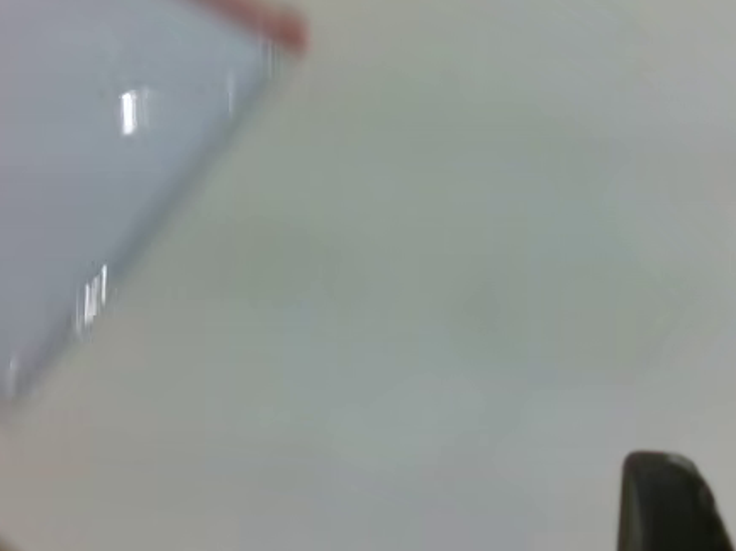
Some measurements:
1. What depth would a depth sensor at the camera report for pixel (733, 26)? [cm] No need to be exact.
57
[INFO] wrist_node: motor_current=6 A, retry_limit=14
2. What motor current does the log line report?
The log line reports a motor current of 6 A.
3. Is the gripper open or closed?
Probably open, but hard to tell
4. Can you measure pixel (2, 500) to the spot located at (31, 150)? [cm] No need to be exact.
17
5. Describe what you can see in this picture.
The picture is blurry and mostly shows a plain, pale grey surface. In the top left is a shiny, bluish-grey item with a reddish strip along its upper edge. A dark, rounded tip pokes in at the bottom right.
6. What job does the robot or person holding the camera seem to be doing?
The task isn't clear from this photo, though the gripper may be moving near a shiny flat item.
